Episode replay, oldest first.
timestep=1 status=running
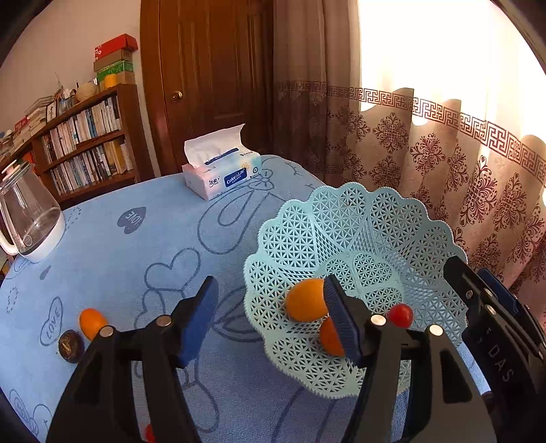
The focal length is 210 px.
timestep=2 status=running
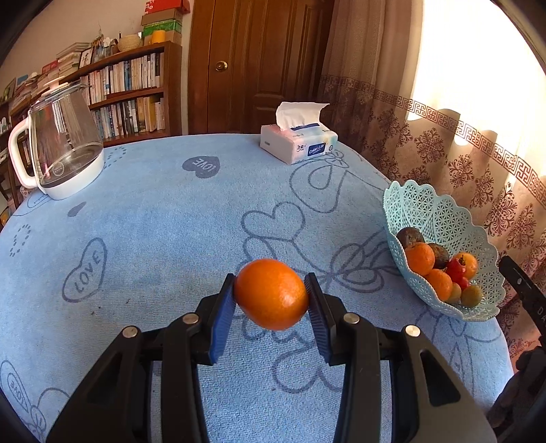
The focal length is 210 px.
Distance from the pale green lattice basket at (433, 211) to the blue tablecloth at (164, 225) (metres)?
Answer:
0.369
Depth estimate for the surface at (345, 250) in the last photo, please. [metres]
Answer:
0.217
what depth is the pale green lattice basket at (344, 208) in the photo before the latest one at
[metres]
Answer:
0.244
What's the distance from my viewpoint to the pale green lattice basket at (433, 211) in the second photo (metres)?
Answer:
0.249
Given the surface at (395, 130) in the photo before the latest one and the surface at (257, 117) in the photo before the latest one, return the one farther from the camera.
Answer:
surface at (257, 117) in the photo before the latest one
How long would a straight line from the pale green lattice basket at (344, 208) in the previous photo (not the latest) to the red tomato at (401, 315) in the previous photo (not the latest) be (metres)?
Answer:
0.142
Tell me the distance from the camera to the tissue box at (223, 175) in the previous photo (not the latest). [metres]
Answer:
0.342
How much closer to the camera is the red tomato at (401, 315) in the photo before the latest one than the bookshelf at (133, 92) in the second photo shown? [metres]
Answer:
0.631
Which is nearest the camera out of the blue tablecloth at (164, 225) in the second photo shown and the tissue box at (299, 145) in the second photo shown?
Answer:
blue tablecloth
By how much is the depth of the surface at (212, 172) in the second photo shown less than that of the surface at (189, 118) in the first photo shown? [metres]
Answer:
0.799
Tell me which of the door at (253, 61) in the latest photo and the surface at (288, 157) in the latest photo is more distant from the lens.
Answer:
door at (253, 61) in the latest photo
